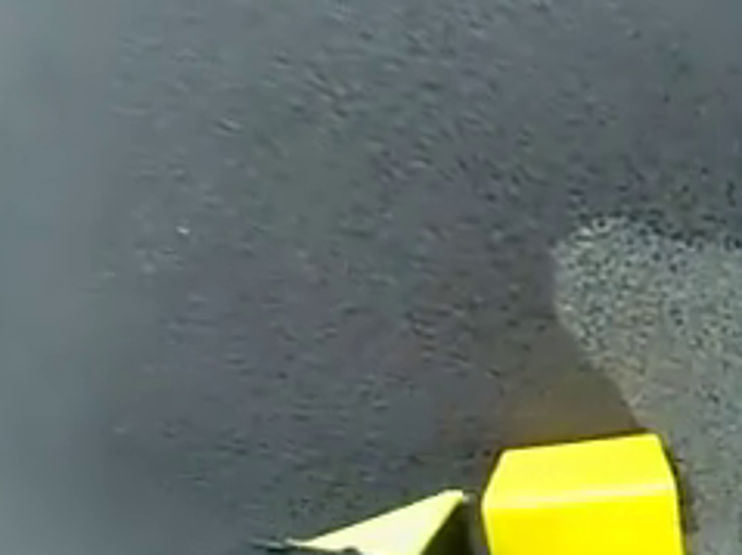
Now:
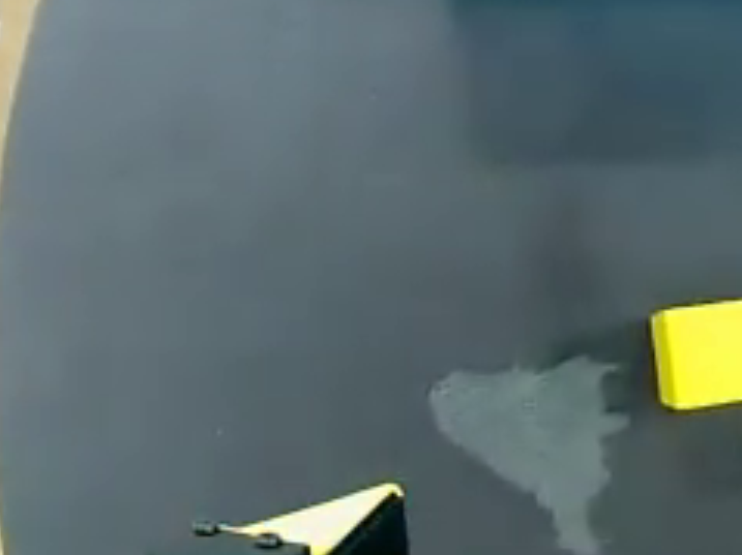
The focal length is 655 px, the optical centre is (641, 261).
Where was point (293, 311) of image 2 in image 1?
[369, 51]
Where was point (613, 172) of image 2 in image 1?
out of view
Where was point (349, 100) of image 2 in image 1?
out of view
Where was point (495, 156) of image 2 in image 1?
out of view
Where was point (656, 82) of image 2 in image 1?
out of view
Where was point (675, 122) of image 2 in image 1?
out of view
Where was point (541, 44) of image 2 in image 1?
out of view
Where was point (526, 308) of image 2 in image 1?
out of view
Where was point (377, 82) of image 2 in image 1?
out of view
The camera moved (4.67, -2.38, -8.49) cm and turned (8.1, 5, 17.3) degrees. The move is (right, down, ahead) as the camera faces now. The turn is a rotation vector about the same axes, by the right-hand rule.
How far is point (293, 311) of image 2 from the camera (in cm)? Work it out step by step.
Match in image 1: (369, 51)
Lens distortion: too large to triangulate
Depth by eye ≈ 20.4 cm
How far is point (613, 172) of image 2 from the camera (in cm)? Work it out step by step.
Match in image 1: out of view, so can't triangulate
Depth by eye ≈ 22.9 cm
